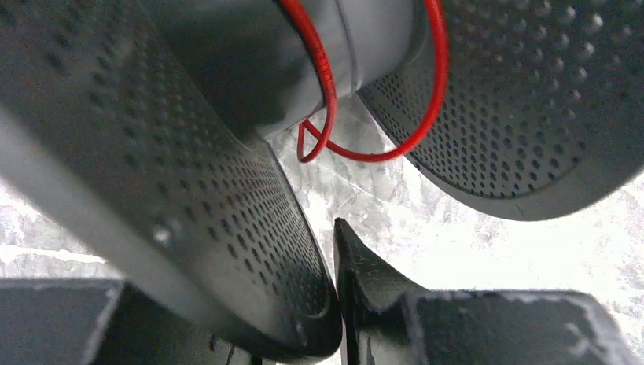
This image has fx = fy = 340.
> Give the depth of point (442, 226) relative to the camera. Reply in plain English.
Point (442, 226) lies at roughly 201 mm from the camera.
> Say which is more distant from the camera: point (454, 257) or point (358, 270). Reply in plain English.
Measured from the camera, the farther of point (454, 257) and point (358, 270) is point (454, 257).
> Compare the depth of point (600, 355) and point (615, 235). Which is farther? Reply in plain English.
Of the pair point (600, 355) and point (615, 235), the one farther out is point (615, 235).
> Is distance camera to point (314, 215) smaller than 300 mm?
yes
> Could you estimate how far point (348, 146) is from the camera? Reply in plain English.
From the viewpoint of this photo, point (348, 146) is 204 mm away.
